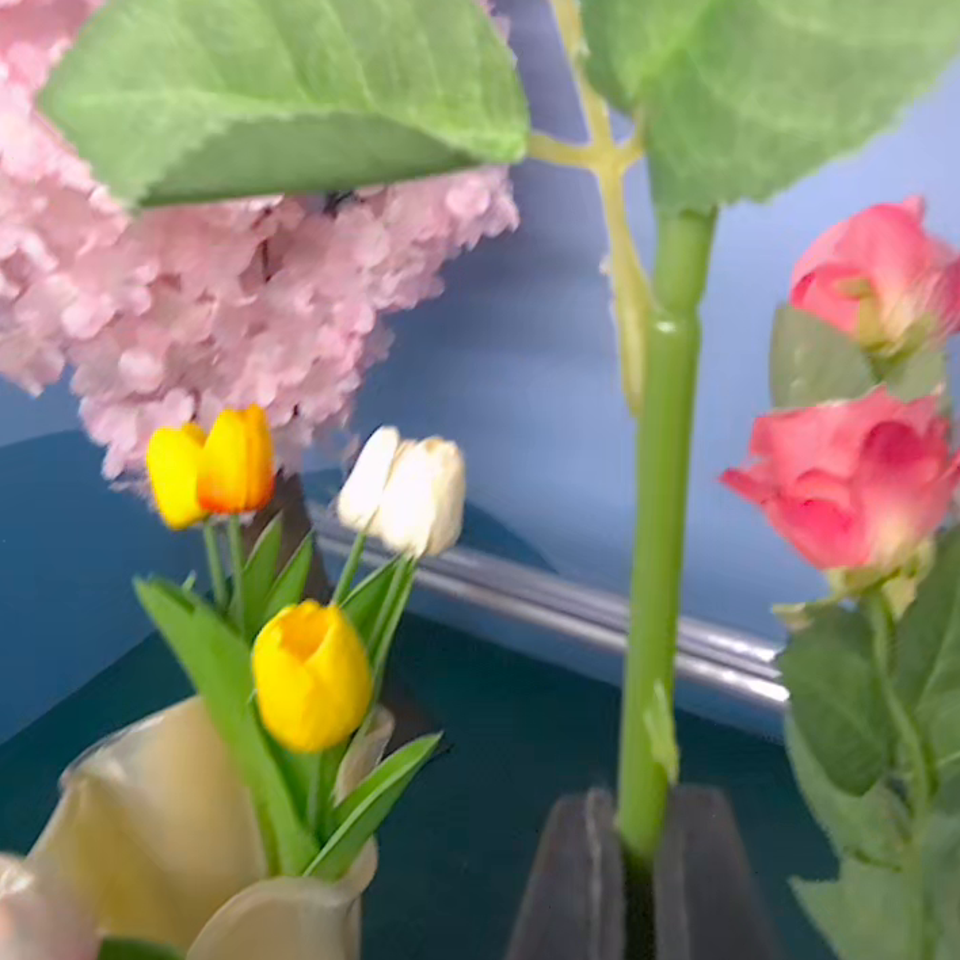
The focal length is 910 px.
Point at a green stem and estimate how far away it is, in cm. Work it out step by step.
Position in the image: (685, 229)
Endpoints: (631, 890), (685, 210)
Apparent size = √((685 − 631)² + (890 − 210)²) = 682 px
Physical size ≈ 5.7 cm
Depth = focal length × physical size ÷ apparent size = 910 × 5.7 ÷ 682 = 7.6 cm
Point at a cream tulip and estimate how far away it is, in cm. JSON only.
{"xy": [7, 930], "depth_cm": 22.0}
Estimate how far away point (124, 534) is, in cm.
84.2
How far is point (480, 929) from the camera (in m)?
0.573
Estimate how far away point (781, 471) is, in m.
0.284
